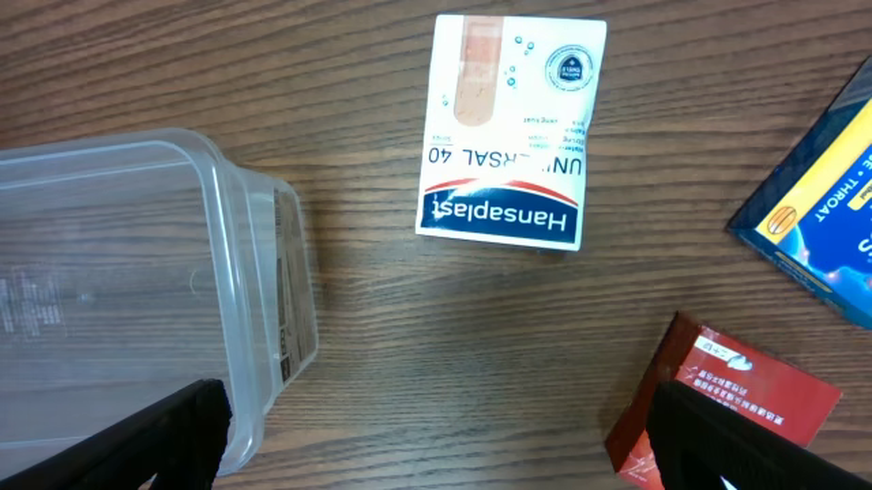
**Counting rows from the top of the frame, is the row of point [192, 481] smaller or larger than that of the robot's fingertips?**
Larger

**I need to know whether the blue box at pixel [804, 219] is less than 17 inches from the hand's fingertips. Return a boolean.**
True

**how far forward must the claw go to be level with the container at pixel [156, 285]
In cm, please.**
16.6 centimetres

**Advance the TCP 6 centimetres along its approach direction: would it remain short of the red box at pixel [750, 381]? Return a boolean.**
True

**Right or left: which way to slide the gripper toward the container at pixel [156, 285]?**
Left

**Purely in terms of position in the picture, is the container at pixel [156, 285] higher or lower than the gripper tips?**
Higher

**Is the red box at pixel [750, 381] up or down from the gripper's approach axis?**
Down

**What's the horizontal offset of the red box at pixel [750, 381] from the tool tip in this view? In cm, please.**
15.1 centimetres right

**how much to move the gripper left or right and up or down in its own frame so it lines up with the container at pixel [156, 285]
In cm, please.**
17.4 centimetres left, 6.7 centimetres down

